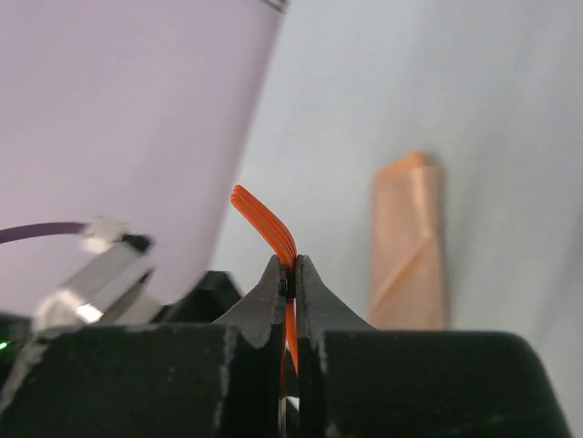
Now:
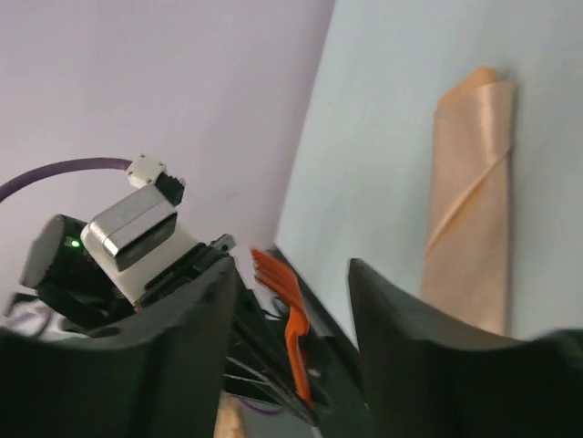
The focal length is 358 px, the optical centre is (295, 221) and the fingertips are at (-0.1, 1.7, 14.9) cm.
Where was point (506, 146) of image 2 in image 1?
[436, 222]
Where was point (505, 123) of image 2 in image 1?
[435, 202]
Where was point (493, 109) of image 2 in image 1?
[425, 188]
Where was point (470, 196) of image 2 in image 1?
[409, 264]
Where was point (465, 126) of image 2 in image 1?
[401, 200]
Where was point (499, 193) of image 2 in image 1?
[434, 264]
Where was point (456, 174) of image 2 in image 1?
[396, 241]
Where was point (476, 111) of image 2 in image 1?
[411, 188]
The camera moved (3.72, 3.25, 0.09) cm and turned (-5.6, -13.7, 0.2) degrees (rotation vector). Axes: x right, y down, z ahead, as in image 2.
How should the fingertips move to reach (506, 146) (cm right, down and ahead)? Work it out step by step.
In image 1: (436, 222)
Lens distortion: small
Corrected for the turn = (436, 222) rotated by (5.6, 13.7, -0.2) degrees = (549, 184)
Parallax in x = 549 - 506 = 43 px
Pixels from centre = 549 - 295 = 254 px
Depth = (focal length * move right - pixels from centre * move ahead) / parallax = (358 * 3.72 - 254 * 0.09) / 43 = (1331.76 - 22.86) / 43 = 1308.9 / 43 = 30.4 cm
Right of the camera: about 18.1 cm
Down from the camera: about -6.5 cm
From the fingertips = (right, down, depth) - fingertips = (18.1, -6.5, 30.4) - (-0.1, 1.7, 14.9) = (18.2, -8.2, 15.5) cm
Is that point where the fingertips would close? no
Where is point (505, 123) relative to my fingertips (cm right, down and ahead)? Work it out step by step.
In image 1: (435, 202)
Lens distortion: small
Corrected for the turn = (435, 202) rotated by (5.6, 13.7, -0.2) degrees = (548, 161)
Parallax in x = 548 - 505 = 43 px
Pixels from centre = 548 - 295 = 253 px
Depth = (focal length * move right - pixels from centre * move ahead) / parallax = (358 * 3.72 - 253 * 0.09) / 43 = (1331.76 - 22.77) / 43 = 1308.99 / 43 = 30.4 cm
Right of the camera: about 18.0 cm
Down from the camera: about -8.5 cm
From the fingertips = (right, down, depth) - fingertips = (18.0, -8.5, 30.4) - (-0.1, 1.7, 14.9) = (18.1, -10.2, 15.5) cm
Is that point where the fingertips would close? no
